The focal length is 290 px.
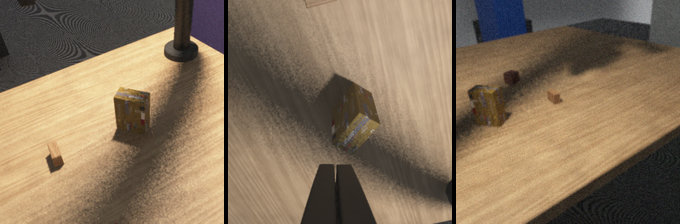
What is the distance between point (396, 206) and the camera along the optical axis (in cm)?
57.9

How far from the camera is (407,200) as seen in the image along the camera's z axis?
572 mm

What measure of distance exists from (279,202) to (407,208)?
254 mm

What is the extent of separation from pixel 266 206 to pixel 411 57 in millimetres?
395

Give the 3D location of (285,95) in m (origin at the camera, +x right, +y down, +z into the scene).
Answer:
(-0.084, -0.025, 0.436)

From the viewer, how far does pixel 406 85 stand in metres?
0.436

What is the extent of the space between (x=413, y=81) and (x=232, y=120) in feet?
0.943

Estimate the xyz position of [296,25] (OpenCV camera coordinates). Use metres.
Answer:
(-0.058, -0.116, 0.380)

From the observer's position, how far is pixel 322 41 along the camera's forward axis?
1.293 ft

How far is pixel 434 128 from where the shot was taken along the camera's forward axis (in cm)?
48.0

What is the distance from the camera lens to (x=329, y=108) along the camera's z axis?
1.484ft

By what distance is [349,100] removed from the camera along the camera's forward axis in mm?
407

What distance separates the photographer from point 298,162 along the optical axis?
51.0 cm

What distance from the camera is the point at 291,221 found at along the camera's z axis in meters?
0.595

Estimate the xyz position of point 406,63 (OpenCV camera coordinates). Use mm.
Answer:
(94, -70, 417)
